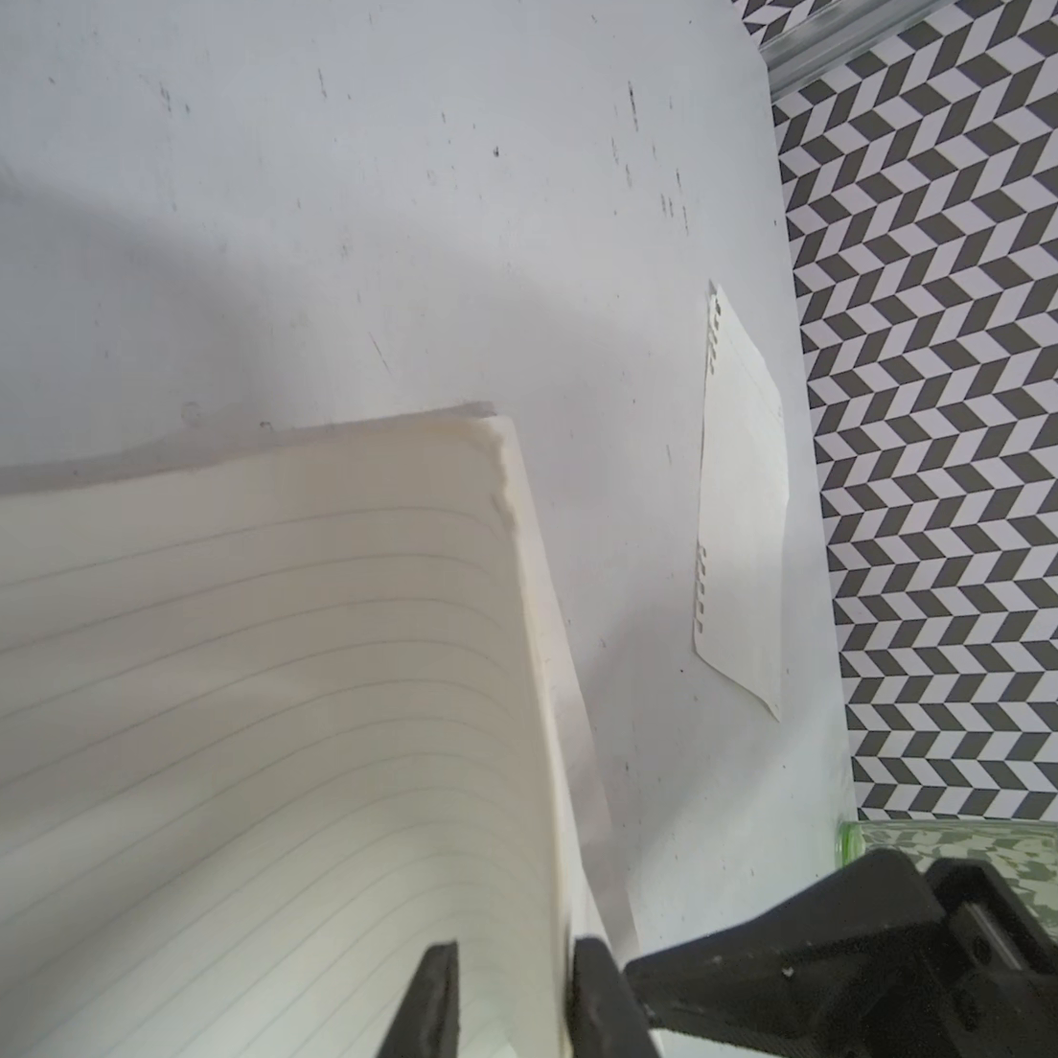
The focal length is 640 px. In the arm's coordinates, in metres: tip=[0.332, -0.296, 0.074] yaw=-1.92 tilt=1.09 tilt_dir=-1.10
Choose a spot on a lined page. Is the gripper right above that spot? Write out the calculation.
Lined page: at (137, 742)
Spot straight below the gripper: (273, 896)
Offset right in the image ≈ -0.031 m
Offset up in the image ≈ 0.027 m
Image right, in the arm's axes = (cos(yaw), sin(yaw)) = (cos(-1.92), sin(-1.92)) = (-0.342, -0.940)
Image up, in the arm's axes = (-sin(yaw), cos(yaw)) = (0.940, -0.342)
Move = offset right × image right + offset up × image up = -0.031 × (-0.342, -0.940) + 0.027 × (0.940, -0.342) = (0.036, 0.020) m
Target = tip + move = (0.332, -0.296) + (0.036, 0.020) = (0.368, -0.276) m
Length of the move = √(0.036² + 0.020²) = 0.041 m
Lined up (within 0.02 m)? 0.041 ≥ 0.02, so no
